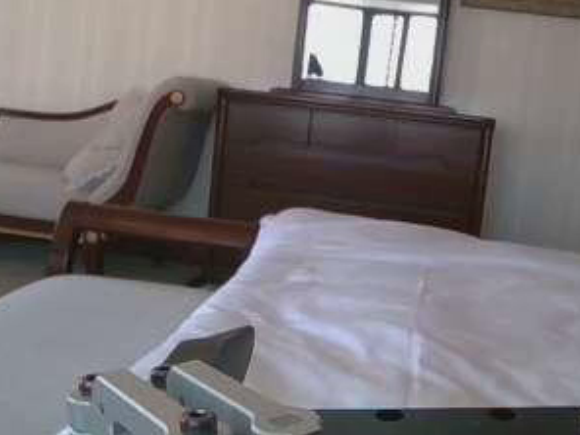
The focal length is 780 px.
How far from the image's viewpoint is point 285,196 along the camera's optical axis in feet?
10.692

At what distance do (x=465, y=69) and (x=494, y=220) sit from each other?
2.400 ft

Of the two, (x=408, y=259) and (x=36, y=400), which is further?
(x=408, y=259)

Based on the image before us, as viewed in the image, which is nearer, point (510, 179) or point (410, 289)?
point (410, 289)

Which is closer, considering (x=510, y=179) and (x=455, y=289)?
(x=455, y=289)

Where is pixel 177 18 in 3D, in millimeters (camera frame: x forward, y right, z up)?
(3725, -531, 951)

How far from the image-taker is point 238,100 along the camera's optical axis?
324.1cm

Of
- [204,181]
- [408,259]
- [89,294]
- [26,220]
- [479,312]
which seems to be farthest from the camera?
[204,181]

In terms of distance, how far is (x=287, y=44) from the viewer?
3.656m

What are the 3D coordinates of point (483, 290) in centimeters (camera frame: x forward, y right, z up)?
(115.8, 29.4, -11.2)

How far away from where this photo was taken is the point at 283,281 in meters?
1.191

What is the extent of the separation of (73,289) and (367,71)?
2.252 metres

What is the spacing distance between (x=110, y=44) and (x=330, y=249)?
106.85 inches

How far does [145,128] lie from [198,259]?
0.685m

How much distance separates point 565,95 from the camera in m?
3.470

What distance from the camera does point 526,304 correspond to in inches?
43.69

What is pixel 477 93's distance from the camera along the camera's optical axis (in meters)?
3.539

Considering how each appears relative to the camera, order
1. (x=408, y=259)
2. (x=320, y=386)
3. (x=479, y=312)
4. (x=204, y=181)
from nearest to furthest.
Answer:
(x=320, y=386) → (x=479, y=312) → (x=408, y=259) → (x=204, y=181)

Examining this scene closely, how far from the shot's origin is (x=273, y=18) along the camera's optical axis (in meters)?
3.650

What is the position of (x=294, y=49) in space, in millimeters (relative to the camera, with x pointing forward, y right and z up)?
(3601, 27, 785)

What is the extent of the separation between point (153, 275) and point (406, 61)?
58.32 inches

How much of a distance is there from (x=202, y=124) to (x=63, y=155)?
0.741 m

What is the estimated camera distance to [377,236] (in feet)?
5.009
